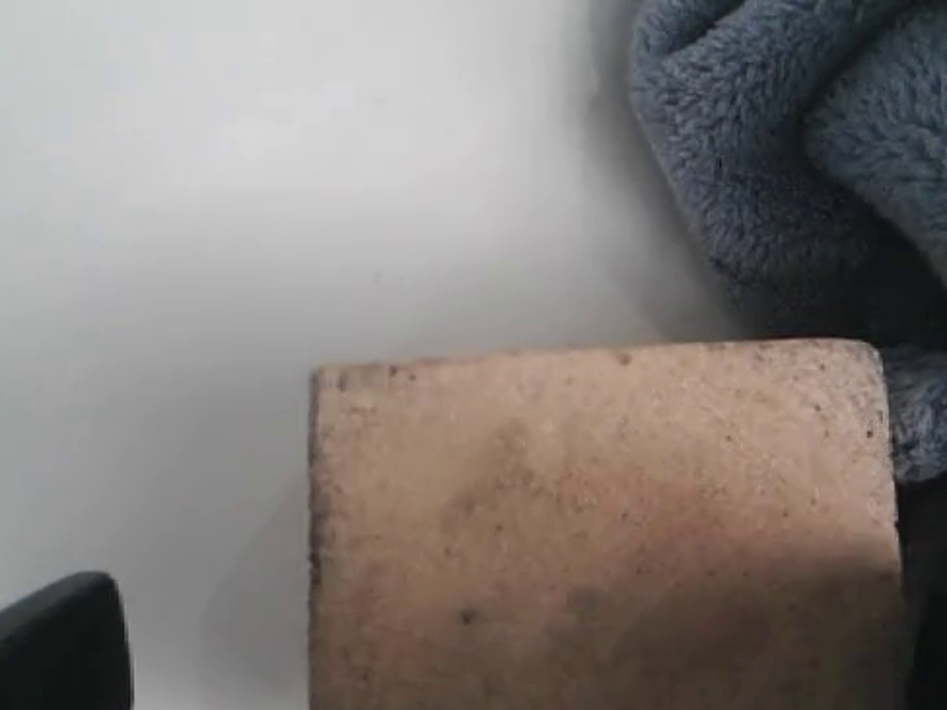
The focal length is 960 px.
Query: Of the two sideways gaps around the towel @ (899, 177), is the gap to the left border the larger one?
A. no
B. yes
Result: B. yes
Query: If we cropped this photo down to only its left half, would the part of the towel @ (899, 177) still be in it?
A. no
B. yes
Result: A. no
